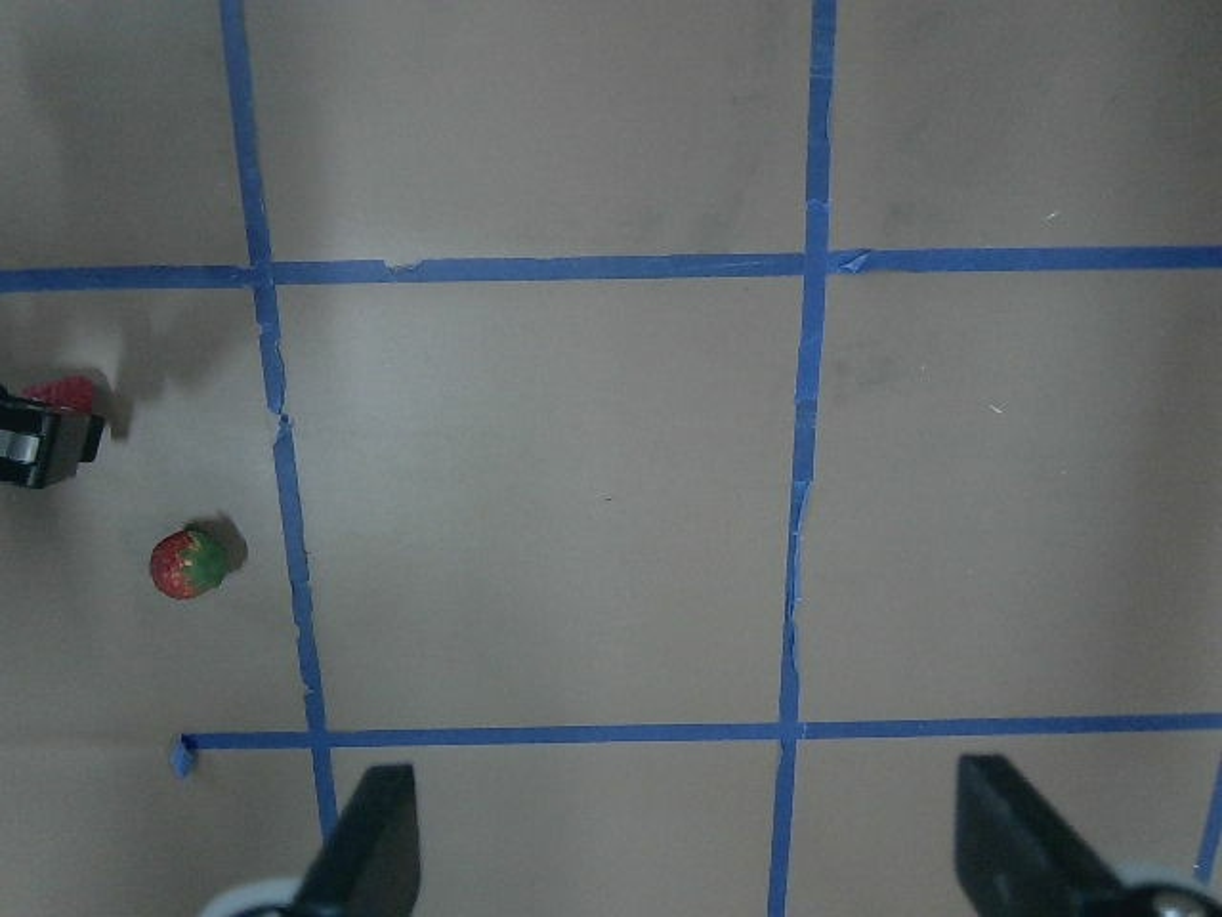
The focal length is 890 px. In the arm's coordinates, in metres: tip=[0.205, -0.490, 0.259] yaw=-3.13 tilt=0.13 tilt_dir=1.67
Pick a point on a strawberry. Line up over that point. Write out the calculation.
Strawberry: at (188, 564)
Going straight down, the gripper lands at: (638, 457)
Offset right in the picture ≈ -0.204 m
Offset up in the picture ≈ -0.039 m
Picture right, in the arm's axes = (cos(yaw), sin(yaw)) = (cos(-3.13), sin(-3.13)) = (-1.000, -0.012)
Picture up, in the arm's axes = (-sin(yaw), cos(yaw)) = (0.012, -1.000)
Move = offset right * picture right + offset up * picture up = -0.204 * (-1.000, -0.012) + (-0.039) * (0.012, -1.000) = (0.204, 0.041) m
New position = tip + move = (0.205, -0.490) + (0.204, 0.041) = (0.409, -0.449) m
Distance to move = sqrt(0.204^2 + 0.041^2) = 0.208 m
Lined up before the move (within 0.02 m)? 0.208 >= 0.02, so no
